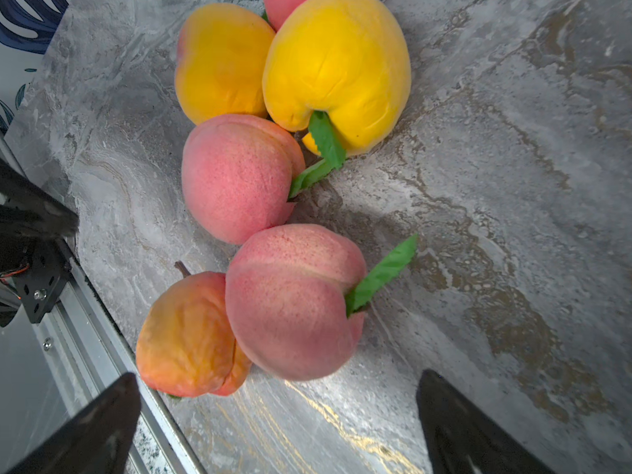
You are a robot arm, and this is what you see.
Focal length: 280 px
In terms of distance from the camera, by what margin does the surface at (166, 437) exceed the surface at (241, 182) (meters)? Use a full sentence. -> Relative to the camera, the surface at (166, 437) is deeper than the surface at (241, 182) by 0.071 meters.
Now determine: the surface at (136, 61) or the surface at (48, 396), which is farther from the camera? Use a full sentence. -> In this photo, of the surface at (136, 61) and the surface at (48, 396), the more distant one is the surface at (136, 61).
How far is the surface at (433, 325) from where the picture was taken (meters)? Use a full sentence. -> The depth of the surface at (433, 325) is 0.167 meters.
What's the depth to the surface at (30, 360) (meters)? Use a full sentence. -> Relative to the camera, the surface at (30, 360) sits at a depth of 0.279 meters.
0.3 meters — is the surface at (601, 92) closer than that to the camera? -> yes
Quick check: how far is the surface at (30, 360) from the surface at (433, 325) (meters)? Use a full sentence. -> A string stretched from the surface at (30, 360) to the surface at (433, 325) would measure 0.405 meters.
